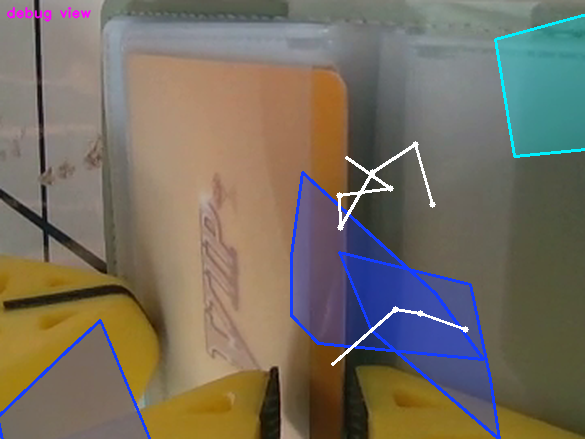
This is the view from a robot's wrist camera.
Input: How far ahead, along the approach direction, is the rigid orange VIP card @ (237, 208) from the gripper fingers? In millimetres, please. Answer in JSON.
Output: {"answer_mm": 19}
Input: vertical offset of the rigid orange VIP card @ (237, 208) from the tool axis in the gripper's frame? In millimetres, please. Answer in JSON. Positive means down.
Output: {"down_mm": -21}
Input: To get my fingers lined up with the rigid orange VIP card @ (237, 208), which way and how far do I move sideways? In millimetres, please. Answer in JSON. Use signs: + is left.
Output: {"left_mm": 12}
